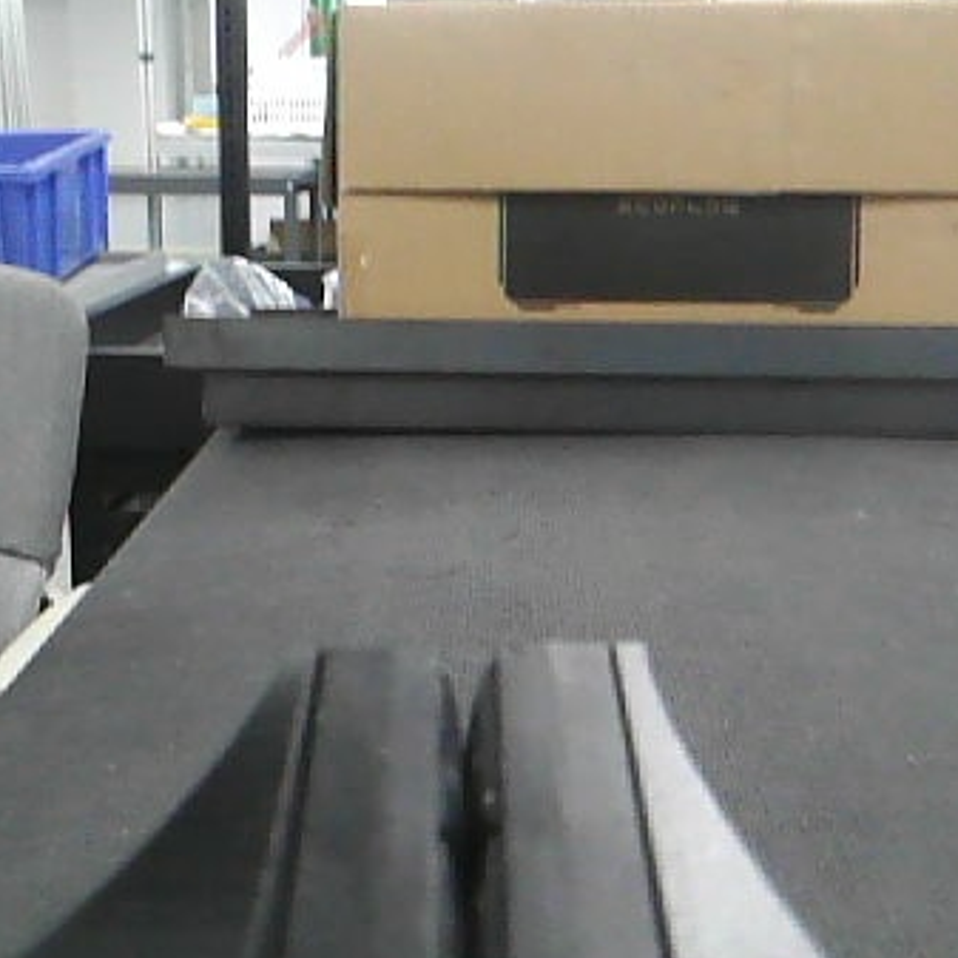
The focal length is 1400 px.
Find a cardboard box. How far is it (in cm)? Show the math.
Pixel: (672, 157)
Edge pixels: (682, 1), (682, 319)
Size in the image = 319 − 1 = 318 px
Actual size ≈ 21.4 cm
Distance = focal length × actual size / size in the image = 1400 × 21.4 / 318 = 94.2 cm
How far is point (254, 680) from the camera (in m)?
0.565
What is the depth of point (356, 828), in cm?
8.5
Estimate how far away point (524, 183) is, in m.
0.941
